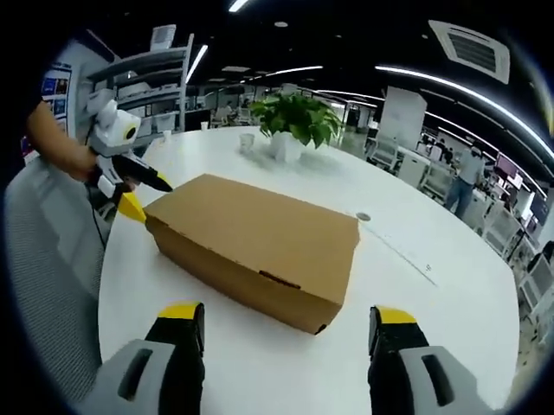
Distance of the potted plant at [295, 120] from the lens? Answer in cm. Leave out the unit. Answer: 60
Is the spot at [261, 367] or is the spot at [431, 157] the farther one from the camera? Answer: spot at [431, 157]
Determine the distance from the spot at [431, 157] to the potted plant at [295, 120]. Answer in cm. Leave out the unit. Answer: 526
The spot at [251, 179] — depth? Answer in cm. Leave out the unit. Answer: 55
